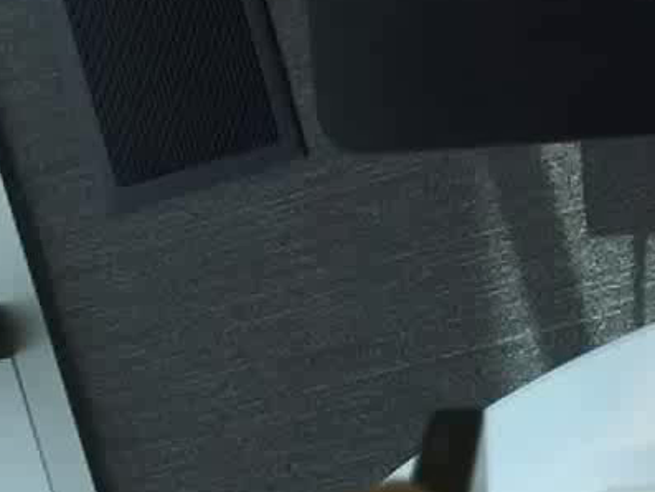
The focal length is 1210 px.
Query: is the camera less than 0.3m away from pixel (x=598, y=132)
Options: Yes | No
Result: No
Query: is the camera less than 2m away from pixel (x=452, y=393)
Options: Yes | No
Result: Yes
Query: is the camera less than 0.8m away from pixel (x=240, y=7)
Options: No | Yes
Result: No
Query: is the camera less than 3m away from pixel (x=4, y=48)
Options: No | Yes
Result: Yes
